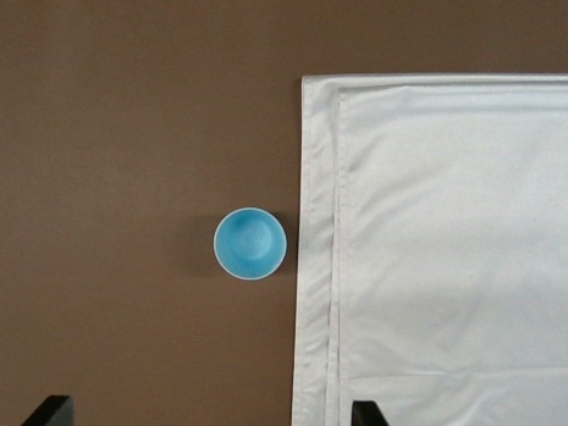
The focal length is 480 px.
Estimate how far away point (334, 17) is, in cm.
56.5
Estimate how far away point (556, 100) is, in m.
0.561
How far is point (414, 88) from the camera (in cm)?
56.3
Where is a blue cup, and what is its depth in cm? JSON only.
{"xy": [251, 243], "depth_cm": 58.1}
